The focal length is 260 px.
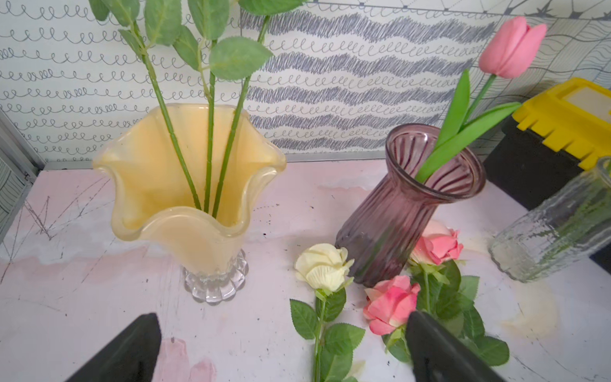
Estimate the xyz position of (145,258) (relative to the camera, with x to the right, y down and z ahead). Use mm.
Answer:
(-236, 93, 375)

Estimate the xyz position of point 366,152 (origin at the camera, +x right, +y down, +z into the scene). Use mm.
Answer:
(135, -83, 607)

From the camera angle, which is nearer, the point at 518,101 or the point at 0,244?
the point at 0,244

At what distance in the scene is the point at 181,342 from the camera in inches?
12.85

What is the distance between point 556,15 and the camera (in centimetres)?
46.3

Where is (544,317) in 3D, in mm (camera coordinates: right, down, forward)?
(353, 175, 435)

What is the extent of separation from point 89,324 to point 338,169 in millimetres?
456

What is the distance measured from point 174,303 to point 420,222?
0.325 m

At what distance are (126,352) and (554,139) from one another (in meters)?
0.615

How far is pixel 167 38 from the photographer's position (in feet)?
0.702

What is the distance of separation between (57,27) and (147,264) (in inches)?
12.70

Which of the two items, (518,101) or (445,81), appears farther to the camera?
(518,101)

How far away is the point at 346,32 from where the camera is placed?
40.3 cm

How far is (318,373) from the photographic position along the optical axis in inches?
12.78

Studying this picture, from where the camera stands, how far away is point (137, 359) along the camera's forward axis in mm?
80

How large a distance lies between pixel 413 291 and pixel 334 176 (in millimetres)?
241

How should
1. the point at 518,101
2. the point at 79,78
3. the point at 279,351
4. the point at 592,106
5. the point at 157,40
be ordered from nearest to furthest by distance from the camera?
the point at 157,40, the point at 279,351, the point at 79,78, the point at 592,106, the point at 518,101

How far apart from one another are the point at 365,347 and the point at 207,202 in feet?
0.888

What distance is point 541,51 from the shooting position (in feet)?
1.681

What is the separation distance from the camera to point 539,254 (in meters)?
0.417

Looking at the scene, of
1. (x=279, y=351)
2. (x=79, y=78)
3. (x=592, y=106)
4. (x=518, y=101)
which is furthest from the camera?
(x=518, y=101)

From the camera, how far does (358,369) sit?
1.144ft

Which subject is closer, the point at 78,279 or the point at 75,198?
the point at 78,279
